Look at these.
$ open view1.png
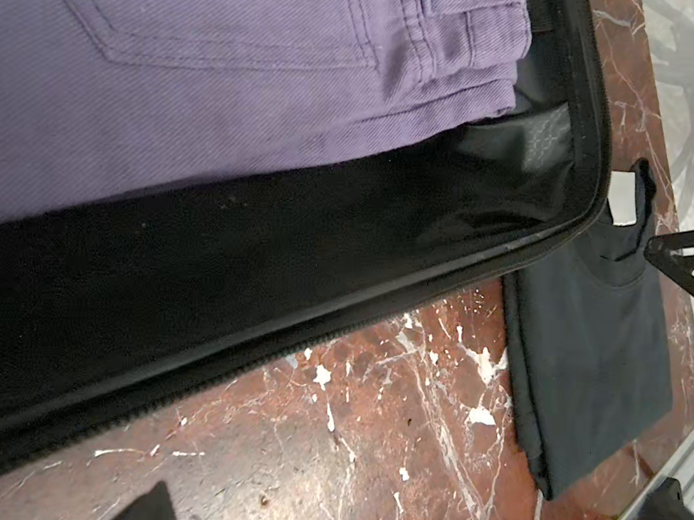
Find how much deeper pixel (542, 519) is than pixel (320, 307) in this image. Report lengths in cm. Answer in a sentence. The gap is 22.2 centimetres.
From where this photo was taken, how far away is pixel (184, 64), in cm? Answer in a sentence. Pixel (184, 64) sits about 17.8 centimetres away.
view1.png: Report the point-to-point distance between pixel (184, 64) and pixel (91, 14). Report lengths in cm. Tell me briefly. ~2.9 centimetres
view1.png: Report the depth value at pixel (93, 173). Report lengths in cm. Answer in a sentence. It's 16.2 centimetres away.
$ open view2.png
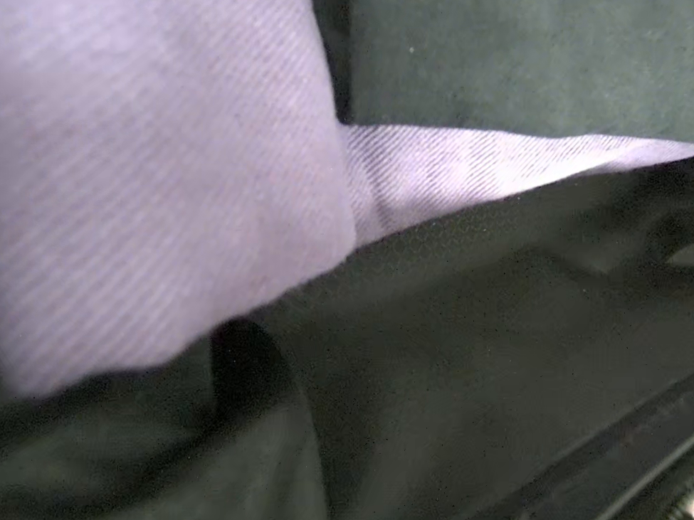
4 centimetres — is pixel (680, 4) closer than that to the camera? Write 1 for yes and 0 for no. 0
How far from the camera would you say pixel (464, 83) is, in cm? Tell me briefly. Looks like 8.8 centimetres.
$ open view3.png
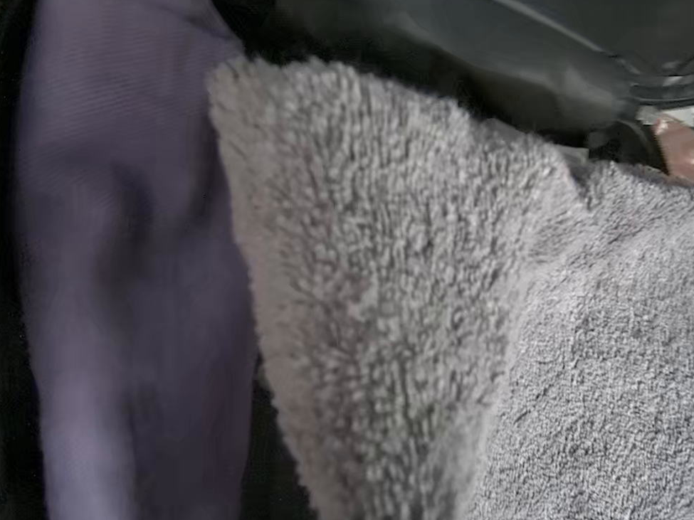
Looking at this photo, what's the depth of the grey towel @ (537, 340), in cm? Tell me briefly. Estimated at 18.3 centimetres.
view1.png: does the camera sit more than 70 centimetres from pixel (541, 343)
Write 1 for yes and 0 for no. 0
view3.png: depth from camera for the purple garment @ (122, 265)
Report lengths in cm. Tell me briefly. Roughly 14.3 centimetres.
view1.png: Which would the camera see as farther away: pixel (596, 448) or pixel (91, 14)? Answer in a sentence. Pixel (596, 448) is farther.
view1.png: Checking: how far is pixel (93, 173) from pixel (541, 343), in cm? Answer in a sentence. They're about 33.0 centimetres apart.
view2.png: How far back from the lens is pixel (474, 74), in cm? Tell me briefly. 8.8 centimetres or so.
